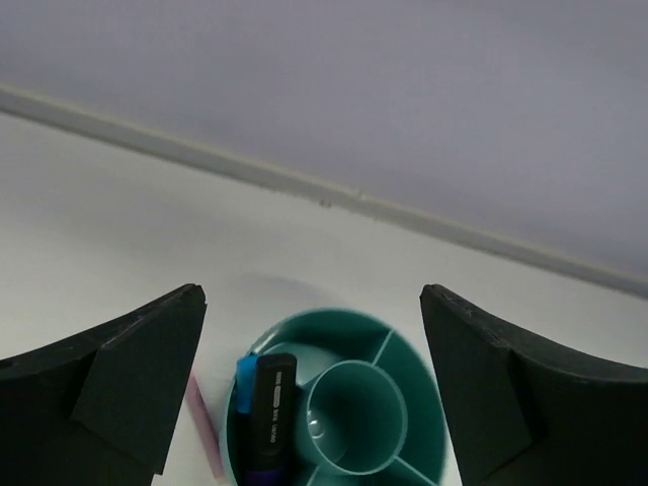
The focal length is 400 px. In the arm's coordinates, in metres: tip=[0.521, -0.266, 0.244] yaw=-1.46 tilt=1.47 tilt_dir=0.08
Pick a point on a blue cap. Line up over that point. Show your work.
Blue cap: pixel (246, 365)
Where the gripper would land: (262, 362)
Gap right in the image ≈ -0.007 m
Gap up in the image ≈ 0.004 m
Image right, in the arm's axes = (cos(yaw), sin(yaw)) = (cos(-1.46), sin(-1.46)) = (0.111, -0.994)
Image up, in the arm's axes = (-sin(yaw), cos(yaw)) = (0.994, 0.111)
Move = gap right * image right + gap up * image up = -0.007 * (0.111, -0.994) + 0.004 * (0.994, 0.111) = (0.003, 0.007) m
Target = tip + move = (0.521, -0.266) + (0.003, 0.007) = (0.524, -0.259) m
Distance to move = sqrt(0.003^2 + 0.007^2) = 0.008 m
Lined up to begin with (within 0.02 m)? 0.008 < 0.02, so yes
